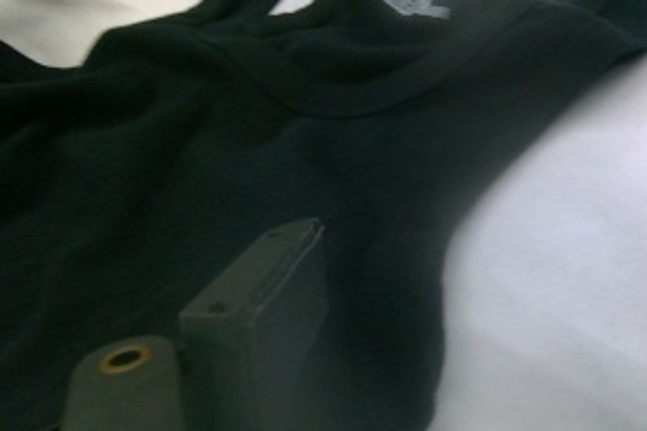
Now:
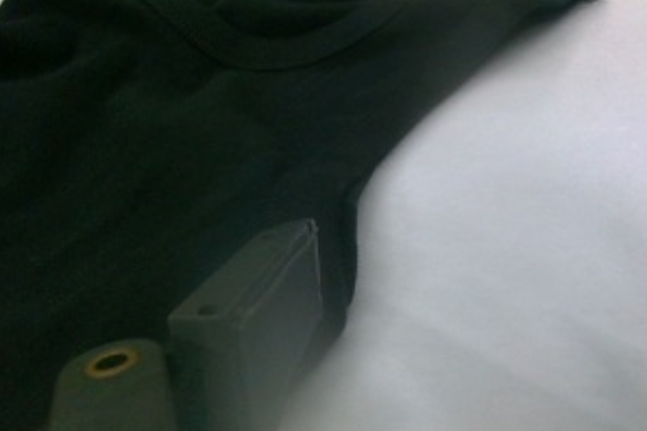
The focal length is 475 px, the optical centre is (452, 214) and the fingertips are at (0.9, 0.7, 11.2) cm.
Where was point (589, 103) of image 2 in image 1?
out of view
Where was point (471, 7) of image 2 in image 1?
[552, 51]
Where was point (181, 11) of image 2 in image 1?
[255, 58]
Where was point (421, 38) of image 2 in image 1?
[498, 82]
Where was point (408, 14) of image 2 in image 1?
[485, 57]
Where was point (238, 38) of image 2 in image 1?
[310, 83]
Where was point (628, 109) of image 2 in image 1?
out of view
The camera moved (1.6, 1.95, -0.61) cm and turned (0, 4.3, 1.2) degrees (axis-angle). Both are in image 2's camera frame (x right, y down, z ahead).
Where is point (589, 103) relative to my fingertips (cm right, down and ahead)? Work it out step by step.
Same point in image 1: out of view, so can't triangulate
Depth ≈ 18.6 cm
Right of the camera = (x − centre x) × depth ÷ focal length = (589 − 452) × 18.6 ÷ 475 = 5.4 cm
Down from the camera = (y − centre y) × depth ÷ focal length = (103 − 214) × 18.6 ÷ 475 = -4.3 cm
From the fingertips = (right, down, depth) − fingertips = (5.4, -4.3, 18.6) − (0.9, 0.7, 11.2) = (4.5, -5.0, 7.4) cm
If I closed now, would that point be between the fingertips? no
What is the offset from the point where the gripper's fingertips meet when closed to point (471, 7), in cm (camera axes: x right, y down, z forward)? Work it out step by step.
Same point in image 1: (552, 51)
Lens distortion: small
Corrected for the turn = (552, 51) rotated by (0, -4.3, -1.2) degrees = (512, 51)
Disparity in y = 51 − 7 = 44 px
Pixels from centre = 51 − 214 = -163 px
Depth = (focal length × move down − pixels from centre × move ahead) ÷ disparity = (475 × 1.95 − (-163) × (-0.61)) ÷ 44 = (926.25 − 99.43) ÷ 44 = 826.82 ÷ 44 = 18.8 cm
Right of the camera = (x − centre x) × depth ÷ focal length = (471 − 452) × 18.8 ÷ 475 = 0.8 cm
Down from the camera = (y − centre y) × depth ÷ focal length = (7 − 214) × 18.8 ÷ 475 = -8.2 cm
From the fingertips = (right, down, depth) − fingertips = (0.8, -8.2, 18.8) − (0.9, 0.7, 11.2) = (-0.1, -8.9, 7.6) cm
If I closed now, would that point be between the fingertips? no
